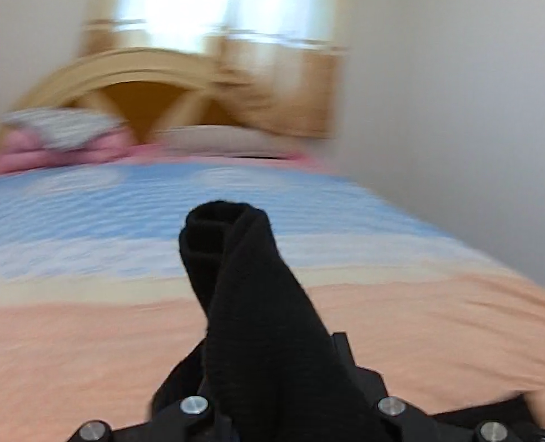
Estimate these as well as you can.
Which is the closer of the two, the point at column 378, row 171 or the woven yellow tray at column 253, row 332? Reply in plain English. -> This photo doesn't show any woven yellow tray.
Find the bed and give the pixel. -> column 26, row 376
